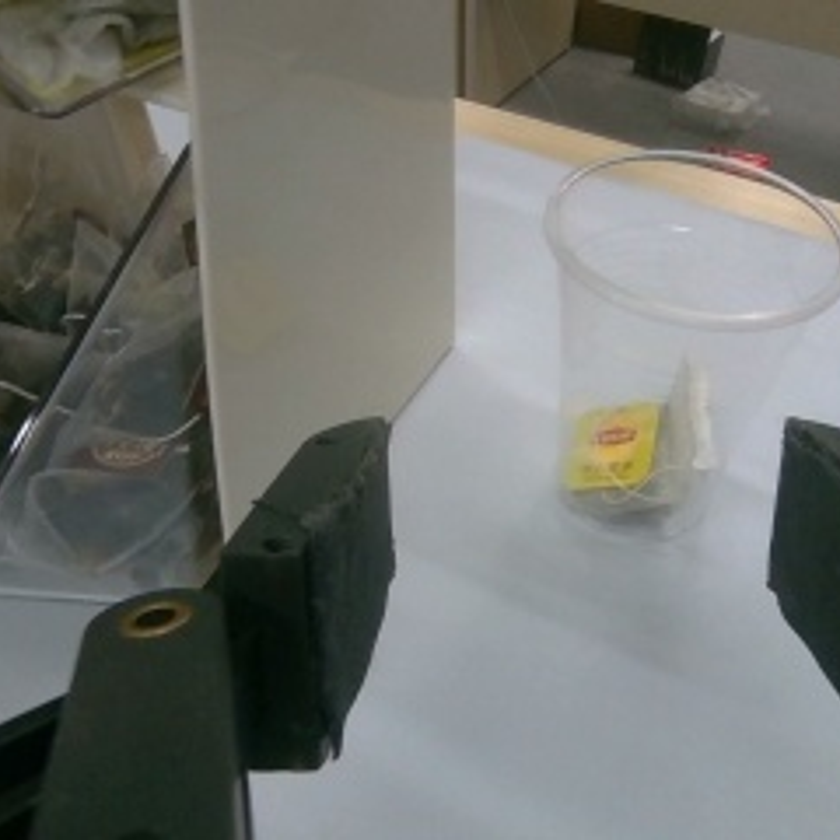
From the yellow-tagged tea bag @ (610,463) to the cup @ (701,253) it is 6.2 cm.
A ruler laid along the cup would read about 9.3 cm.
